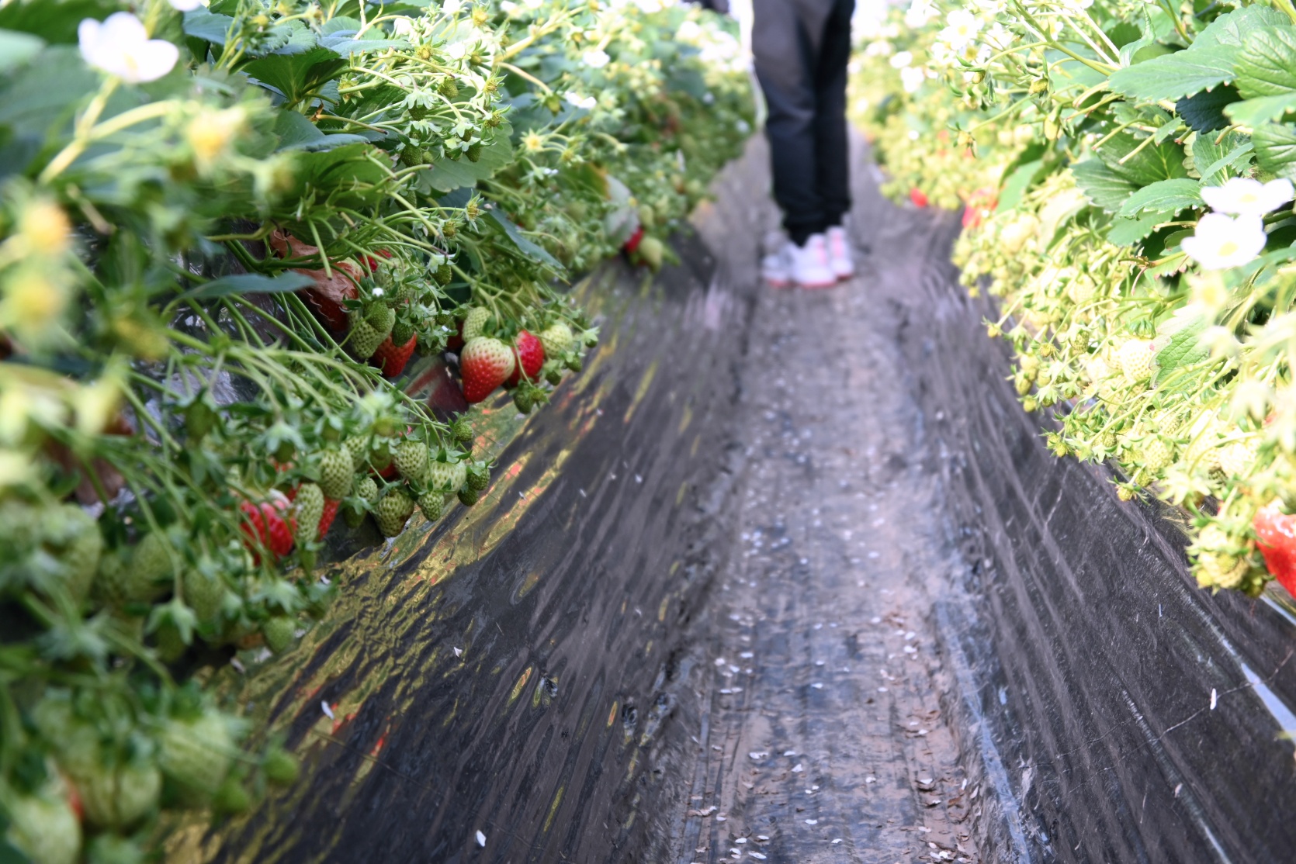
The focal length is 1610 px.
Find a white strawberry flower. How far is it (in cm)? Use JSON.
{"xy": [125, 48], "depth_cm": 48.1}
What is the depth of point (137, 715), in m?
0.479
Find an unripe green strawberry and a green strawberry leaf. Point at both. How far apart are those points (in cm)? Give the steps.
Unripe green strawberry: at (74, 547), depth ≈ 48.7 cm
Green strawberry leaf: at (247, 285), depth ≈ 60.5 cm
Difference in the image plane ≈ 9.3 cm
Depth difference = 60.5 − 48.7 = 11.8 cm
Distance = √(difference in the image plane² + depth difference²) = √(9.3² + 11.8²) = 15.0 cm
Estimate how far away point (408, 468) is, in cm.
68.6
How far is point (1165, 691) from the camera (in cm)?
67.8
